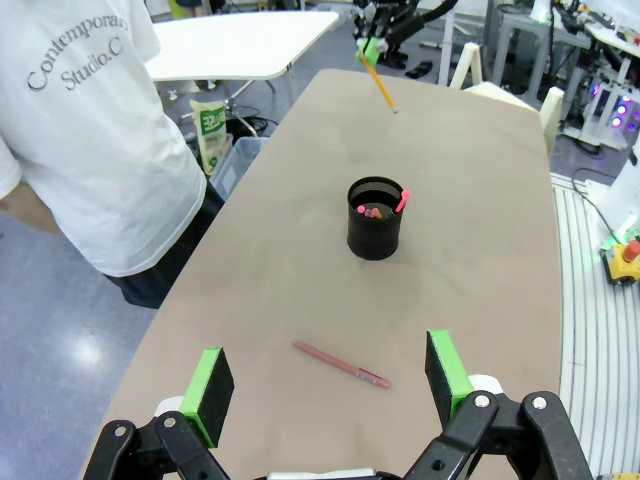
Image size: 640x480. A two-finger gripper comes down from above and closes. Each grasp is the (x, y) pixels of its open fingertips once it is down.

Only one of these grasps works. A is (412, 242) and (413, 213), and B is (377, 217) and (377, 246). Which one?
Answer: B

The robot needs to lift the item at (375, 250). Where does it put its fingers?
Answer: [[344, 212], [408, 219]]

